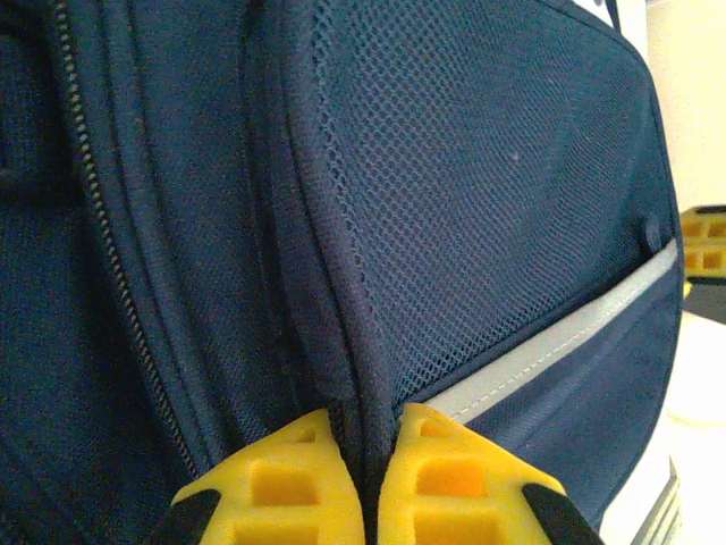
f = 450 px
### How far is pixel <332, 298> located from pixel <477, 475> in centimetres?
3.6 centimeters.

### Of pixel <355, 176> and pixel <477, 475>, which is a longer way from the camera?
Pixel <355, 176>.

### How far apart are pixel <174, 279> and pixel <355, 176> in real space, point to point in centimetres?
4.0 centimeters.

